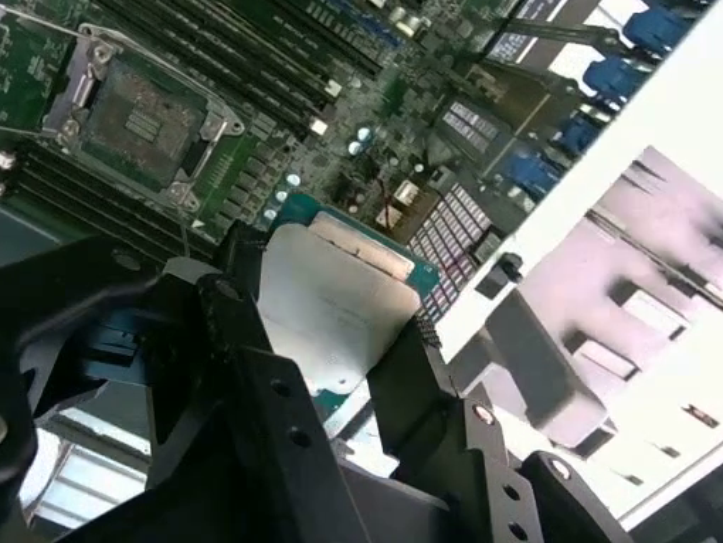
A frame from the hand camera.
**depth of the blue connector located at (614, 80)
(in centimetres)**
19.4cm, roughly.

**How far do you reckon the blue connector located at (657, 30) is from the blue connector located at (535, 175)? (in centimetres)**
Somewhere around 5.7cm.

